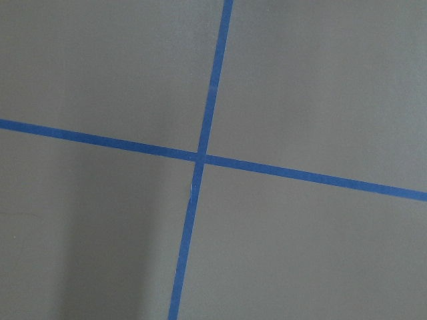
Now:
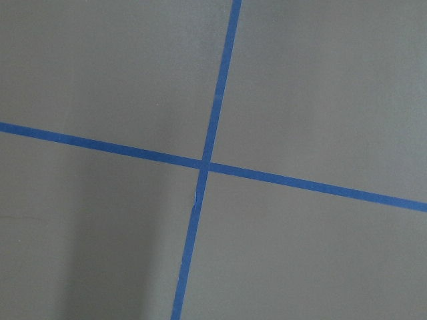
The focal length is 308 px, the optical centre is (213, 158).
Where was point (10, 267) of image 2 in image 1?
[6, 263]
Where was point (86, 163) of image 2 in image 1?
[80, 157]
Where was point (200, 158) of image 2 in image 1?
[195, 150]
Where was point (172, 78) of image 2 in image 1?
[166, 70]
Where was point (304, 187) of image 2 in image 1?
[301, 178]
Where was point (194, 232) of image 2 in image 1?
[191, 225]
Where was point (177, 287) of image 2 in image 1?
[174, 280]
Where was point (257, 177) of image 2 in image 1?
[253, 169]
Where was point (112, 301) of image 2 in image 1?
[110, 296]
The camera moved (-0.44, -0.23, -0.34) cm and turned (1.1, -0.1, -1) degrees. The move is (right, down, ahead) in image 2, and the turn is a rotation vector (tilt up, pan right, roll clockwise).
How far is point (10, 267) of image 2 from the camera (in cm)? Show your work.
Match in image 1: (6, 263)
Lens distortion: small
With the camera's turn undone = (6, 263) rotated by (-1.1, 0.1, 1) degrees = (4, 266)
Parallax in x = 4 - 10 = -6 px, too small to triangulate
Depth ≈ 32.6 cm
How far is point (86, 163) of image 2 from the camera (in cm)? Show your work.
Match in image 1: (80, 157)
Lens distortion: small
With the camera's turn undone = (80, 157) rotated by (-1.1, 0.1, 1) degrees = (81, 161)
Parallax in x = 81 - 86 = -5 px, too small to triangulate
Depth ≈ 33.6 cm
